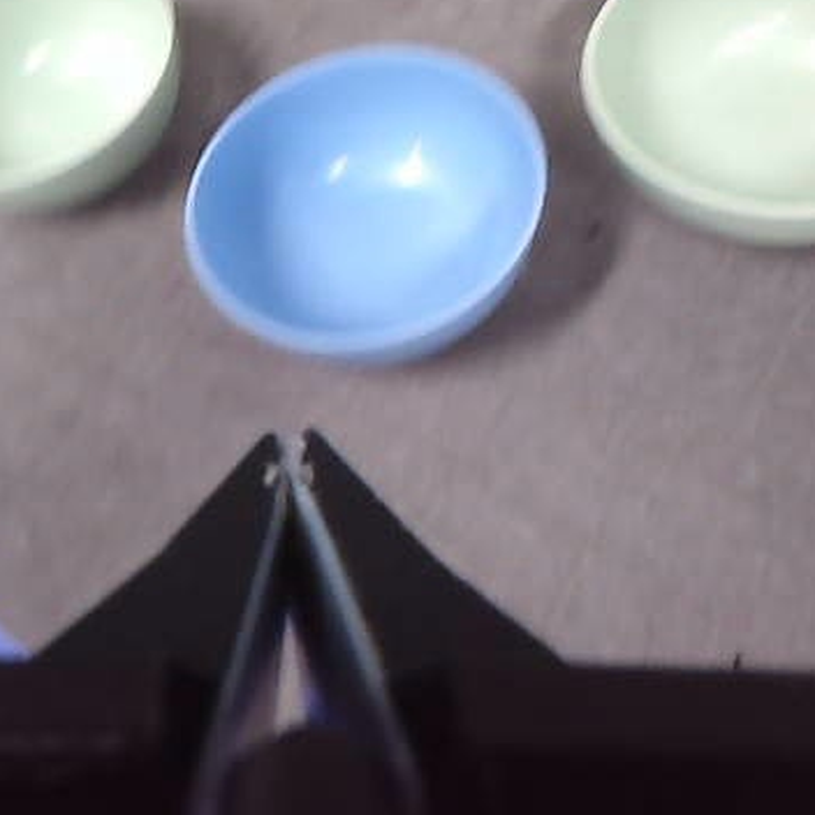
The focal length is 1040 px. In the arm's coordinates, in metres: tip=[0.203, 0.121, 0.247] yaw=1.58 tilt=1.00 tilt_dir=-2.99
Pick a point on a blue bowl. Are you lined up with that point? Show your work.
Blue bowl: at (366, 197)
Going straight down, the gripper lands at: (446, 782)
Error right in the image ~ -0.014 m
Error up in the image ~ 0.221 m
Image right, in the arm's axes = (cos(yaw), sin(yaw)) = (cos(1.58), sin(1.58)) = (-0.009, 1.000)
Image up, in the arm's axes = (-sin(yaw), cos(yaw)) = (-1.000, -0.009)
Move = error right * image right + error up * image up = -0.014 * (-0.009, 1.000) + 0.221 * (-1.000, -0.009) = (-0.221, -0.016) m
New position = tip + move = (0.203, 0.121) + (-0.221, -0.016) = (-0.018, 0.105) m
Distance to move = sqrt((-0.221)**2 + (-0.016)**2) = 0.222 m
Lined up (within 0.02 m)? 0.222 >= 0.02, so no
